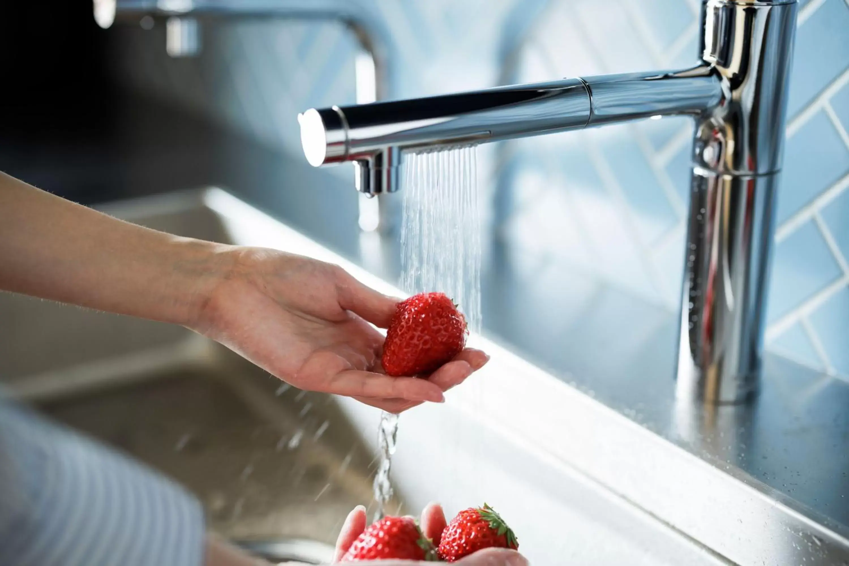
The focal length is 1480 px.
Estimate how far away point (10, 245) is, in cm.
73.6
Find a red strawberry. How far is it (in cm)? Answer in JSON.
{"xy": [423, 335], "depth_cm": 71.5}
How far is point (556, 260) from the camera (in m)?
0.983
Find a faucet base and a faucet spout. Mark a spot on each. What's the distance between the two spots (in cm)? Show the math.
Faucet base: pixel (726, 286), depth ~ 75.3 cm
Faucet spout: pixel (492, 118), depth ~ 66.1 cm
Difference across the image ~ 14.4 cm
Depth difference = 75.3 - 66.1 = 9.2 cm
Straight-line distance = sqrt(difference across the image**2 + depth difference**2) = sqrt(14.4**2 + 9.2**2) = 17.1 cm
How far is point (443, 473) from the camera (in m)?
0.852
